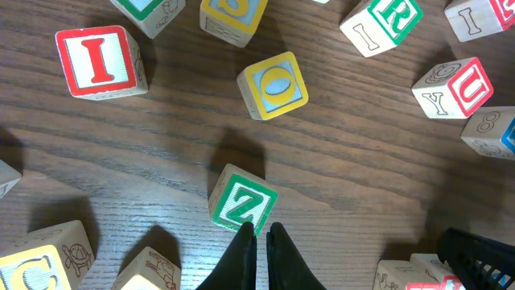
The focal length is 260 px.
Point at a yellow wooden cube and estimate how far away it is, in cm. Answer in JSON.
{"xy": [229, 16], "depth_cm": 13.2}
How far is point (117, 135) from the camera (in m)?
0.15
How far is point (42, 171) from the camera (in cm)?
14.7
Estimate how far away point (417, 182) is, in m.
0.21
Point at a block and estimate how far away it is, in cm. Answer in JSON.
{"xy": [270, 80], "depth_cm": 14.0}
